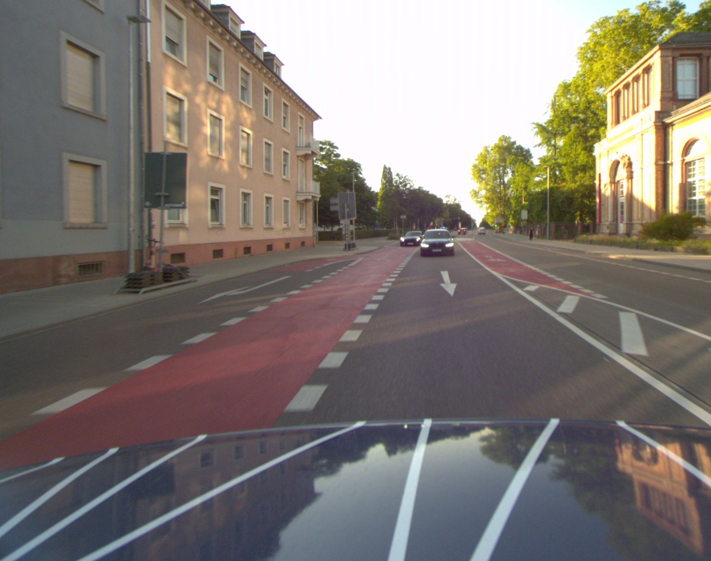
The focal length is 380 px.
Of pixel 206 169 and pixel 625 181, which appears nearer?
pixel 206 169

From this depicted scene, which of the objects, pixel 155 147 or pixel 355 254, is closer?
pixel 155 147

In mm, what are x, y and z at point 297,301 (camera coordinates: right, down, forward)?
(-1264, 445, 9607)

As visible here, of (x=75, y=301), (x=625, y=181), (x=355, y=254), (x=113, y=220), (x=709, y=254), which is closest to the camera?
(x=75, y=301)

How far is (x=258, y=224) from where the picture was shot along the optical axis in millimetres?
23407

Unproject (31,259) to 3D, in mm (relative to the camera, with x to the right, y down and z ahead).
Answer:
(-8113, -670, 11555)

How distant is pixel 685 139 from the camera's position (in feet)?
73.7

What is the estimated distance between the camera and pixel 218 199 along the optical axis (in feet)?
64.5

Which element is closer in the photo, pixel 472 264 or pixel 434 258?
pixel 472 264

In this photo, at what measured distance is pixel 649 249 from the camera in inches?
773

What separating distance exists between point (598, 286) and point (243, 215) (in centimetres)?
1830

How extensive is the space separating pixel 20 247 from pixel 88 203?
7.91ft

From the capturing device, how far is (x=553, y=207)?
4224cm

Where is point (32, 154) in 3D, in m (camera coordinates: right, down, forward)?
(-8.15, -3.36, 11.24)

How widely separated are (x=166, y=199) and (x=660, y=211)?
106ft

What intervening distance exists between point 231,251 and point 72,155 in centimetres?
892

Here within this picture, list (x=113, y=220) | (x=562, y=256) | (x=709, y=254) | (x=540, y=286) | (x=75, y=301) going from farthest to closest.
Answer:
(x=562, y=256) > (x=709, y=254) > (x=113, y=220) > (x=75, y=301) > (x=540, y=286)

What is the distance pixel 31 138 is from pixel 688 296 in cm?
1700

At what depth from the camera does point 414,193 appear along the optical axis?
57.9m

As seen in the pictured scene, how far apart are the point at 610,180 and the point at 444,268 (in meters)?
29.6

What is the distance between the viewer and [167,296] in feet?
37.5

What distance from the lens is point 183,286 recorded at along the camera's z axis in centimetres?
1248

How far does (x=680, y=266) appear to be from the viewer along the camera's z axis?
12.9 meters
